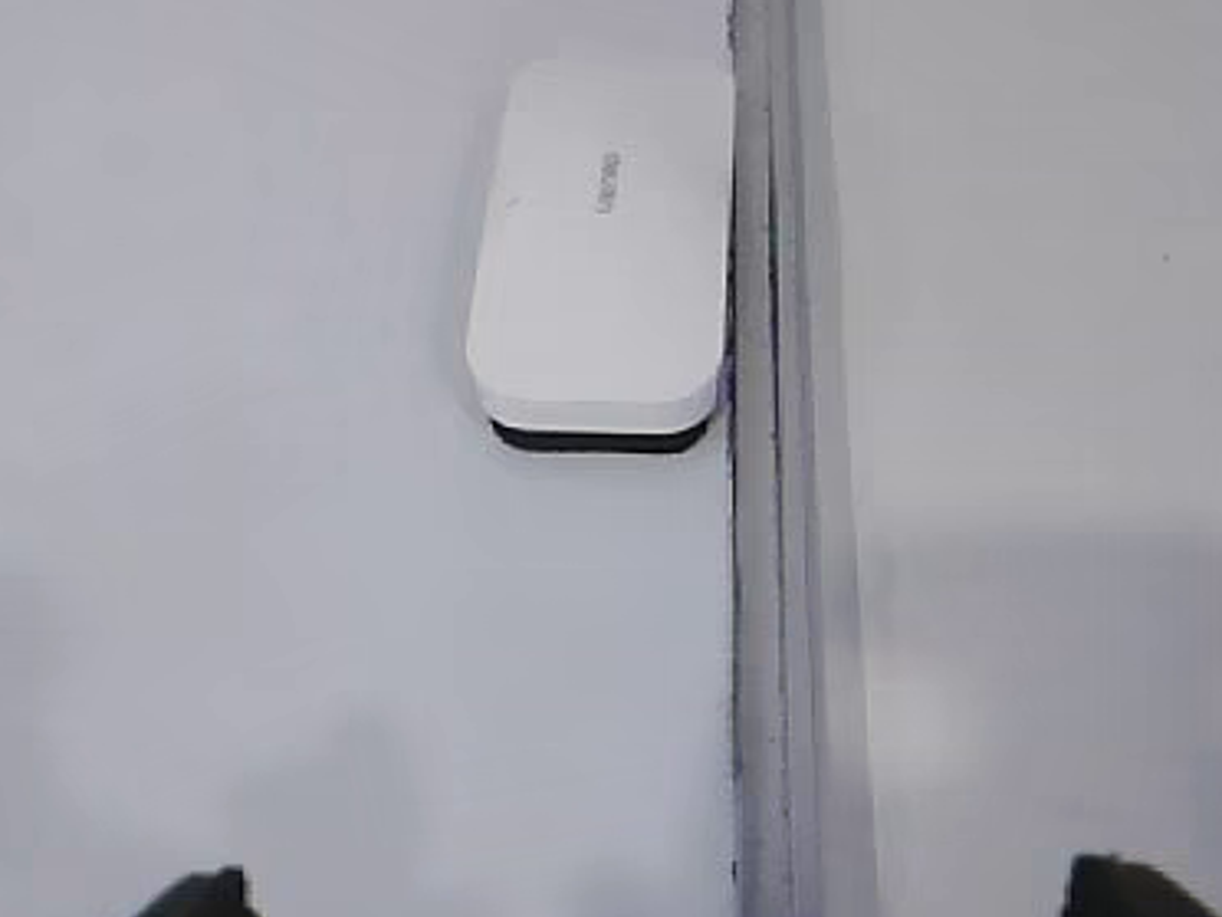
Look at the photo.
Q1. Judging by the image, how wide do you think the white eraser at 602,277 is? Use millimeters. Roughly is fine.
A1. 61

